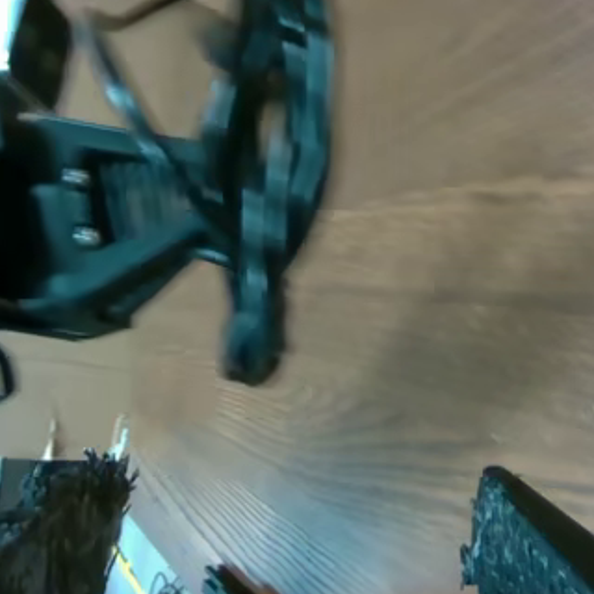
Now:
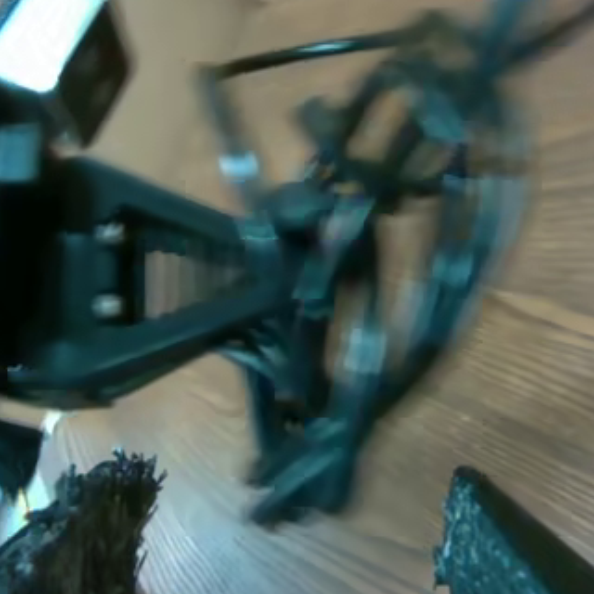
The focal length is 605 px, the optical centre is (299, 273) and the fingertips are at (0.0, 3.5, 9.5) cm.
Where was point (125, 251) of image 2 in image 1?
[93, 189]
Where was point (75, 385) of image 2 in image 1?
[80, 305]
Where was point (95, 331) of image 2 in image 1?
[81, 257]
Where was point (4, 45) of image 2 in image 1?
out of view
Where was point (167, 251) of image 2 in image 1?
[128, 181]
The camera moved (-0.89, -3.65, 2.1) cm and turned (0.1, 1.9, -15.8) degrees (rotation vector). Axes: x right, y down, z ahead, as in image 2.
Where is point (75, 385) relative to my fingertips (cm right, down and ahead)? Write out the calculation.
Same point in image 1: (80, 305)
Lens distortion: small
Corrected for the turn = (80, 305) rotated by (-0.1, -1.9, 15.8) degrees = (57, 242)
Disparity in y = 242 - 385 = -143 px
Pixels from centre = 242 - 273 = -31 px
Depth = (focal length * move down - pixels from centre * move ahead) / disparity = (605 * (-3.65) - (-31) * 2.1) / (-143) = (-2208.25 - (-65.1)) / (-143) = -2143.15 / (-143) = 15.0 cm
Right of the camera = (x - centre x) * depth / focal length = (75 - 299) * 15.0 / 605 = -5.6 cm
Down from the camera = (y - centre y) * depth / focal length = (385 - 273) * 15.0 / 605 = 2.8 cm
From the fingertips = (right, down, depth) - fingertips = (-5.6, 2.8, 15.0) - (0.0, 3.5, 9.5) = (-5.6, -0.7, 5.5) cm
If I closed now, would that point be between the fingertips? no
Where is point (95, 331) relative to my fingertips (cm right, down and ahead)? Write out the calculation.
Same point in image 1: (81, 257)
Lens distortion: small
Corrected for the turn = (81, 257) rotated by (-0.1, -1.9, 15.8) degrees = (71, 196)
Disparity in y = 196 - 331 = -135 px
Pixels from centre = 196 - 273 = -77 px
Depth = (focal length * move down - pixels from centre * move ahead) / disparity = (605 * (-3.65) - (-77) * 2.1) / (-135) = (-2208.25 - (-161.7)) / (-135) = -2046.55 / (-135) = 15.2 cm
Right of the camera = (x - centre x) * depth / focal length = (95 - 299) * 15.2 / 605 = -5.1 cm
Down from the camera = (y - centre y) * depth / focal length = (331 - 273) * 15.2 / 605 = 1.5 cm
From the fingertips = (right, down, depth) - fingertips = (-5.1, 1.5, 15.2) - (0.0, 3.5, 9.5) = (-5.1, -2.0, 5.7) cm
If I closed now, would that point be between the fingertips? no
